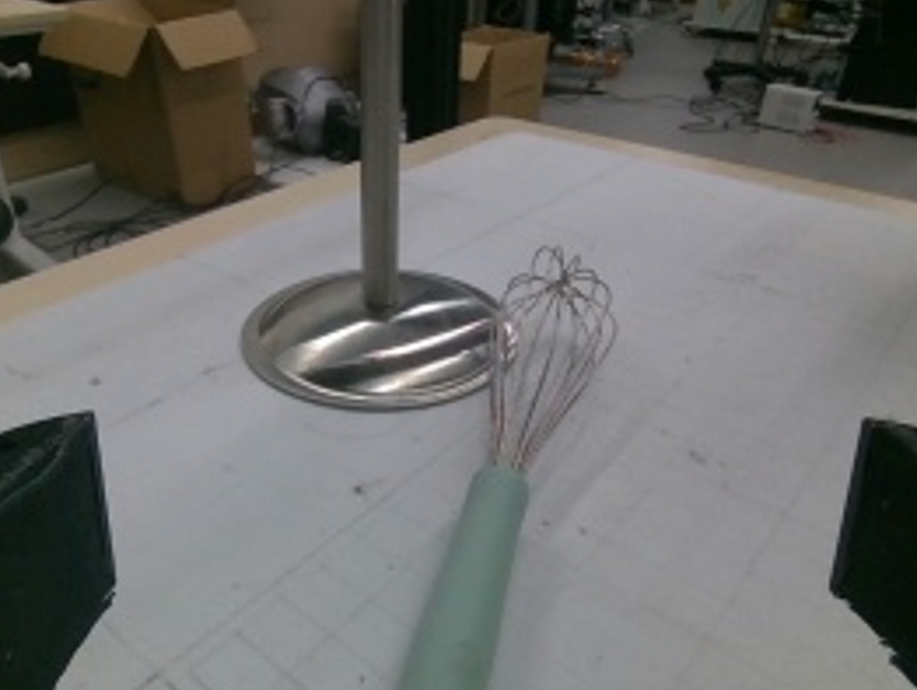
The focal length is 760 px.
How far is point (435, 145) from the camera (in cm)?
70.9
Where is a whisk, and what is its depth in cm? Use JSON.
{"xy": [551, 327], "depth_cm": 42.1}
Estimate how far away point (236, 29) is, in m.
2.016
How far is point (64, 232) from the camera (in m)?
2.063
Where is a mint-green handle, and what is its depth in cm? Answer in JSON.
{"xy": [449, 660], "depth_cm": 21.3}
